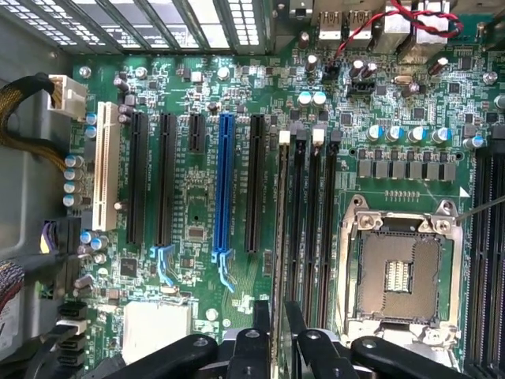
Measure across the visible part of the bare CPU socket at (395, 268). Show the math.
Actual span: about 7.7 cm
Endpoints: (338, 266), (460, 271)
Span in pixels = sqrt((460 - 338)^2 + (271 - 266)^2) = 122 px
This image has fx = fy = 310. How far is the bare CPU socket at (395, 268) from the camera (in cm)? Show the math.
Depth = focal length * actual span / span in pixels = 310 * 7.7 / 122 = 19.6 cm
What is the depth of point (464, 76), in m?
0.197
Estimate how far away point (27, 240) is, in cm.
19.9
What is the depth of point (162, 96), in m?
0.217
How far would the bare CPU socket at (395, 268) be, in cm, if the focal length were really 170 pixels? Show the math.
Depth = focal length * actual span / span in pixels = 170 * 7.7 / 122 = 10.7 cm
